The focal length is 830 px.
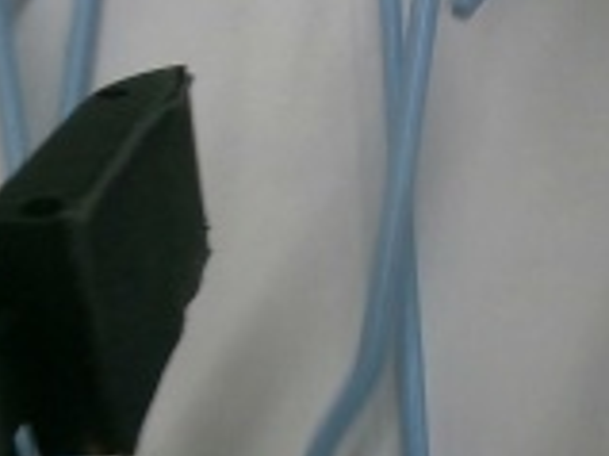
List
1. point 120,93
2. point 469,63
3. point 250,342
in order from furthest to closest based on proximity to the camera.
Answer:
point 469,63, point 250,342, point 120,93

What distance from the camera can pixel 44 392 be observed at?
0.275 feet

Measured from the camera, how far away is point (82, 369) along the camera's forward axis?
0.082m

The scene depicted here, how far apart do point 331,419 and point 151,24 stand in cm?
8.6

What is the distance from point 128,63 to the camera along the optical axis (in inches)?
6.65

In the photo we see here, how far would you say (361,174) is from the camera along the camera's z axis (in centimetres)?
16.7

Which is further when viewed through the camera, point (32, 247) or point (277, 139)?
point (277, 139)

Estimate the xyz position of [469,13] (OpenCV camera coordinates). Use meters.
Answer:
(0.037, -0.047, 0.180)

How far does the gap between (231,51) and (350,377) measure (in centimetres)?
7.0

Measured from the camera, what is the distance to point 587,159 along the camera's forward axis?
173 millimetres

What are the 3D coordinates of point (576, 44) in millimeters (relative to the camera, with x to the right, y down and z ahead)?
(61, -41, 181)

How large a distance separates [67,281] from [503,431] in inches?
4.02

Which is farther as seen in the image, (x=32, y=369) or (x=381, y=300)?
(x=381, y=300)

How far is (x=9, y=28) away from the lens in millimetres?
169

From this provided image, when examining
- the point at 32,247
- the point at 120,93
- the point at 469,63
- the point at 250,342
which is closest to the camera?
the point at 32,247

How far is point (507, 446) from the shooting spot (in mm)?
154

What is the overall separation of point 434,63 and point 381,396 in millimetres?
71

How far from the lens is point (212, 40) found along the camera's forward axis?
0.172 meters

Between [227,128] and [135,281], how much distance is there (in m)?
0.082

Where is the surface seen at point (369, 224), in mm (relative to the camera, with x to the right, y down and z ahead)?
(13, -1, 164)

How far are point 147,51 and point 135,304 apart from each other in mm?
93

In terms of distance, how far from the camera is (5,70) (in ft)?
0.540
